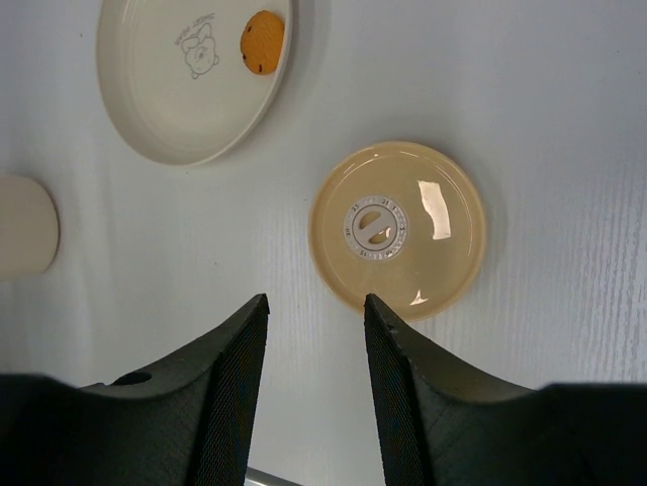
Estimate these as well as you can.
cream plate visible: true
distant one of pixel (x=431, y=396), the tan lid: the tan lid
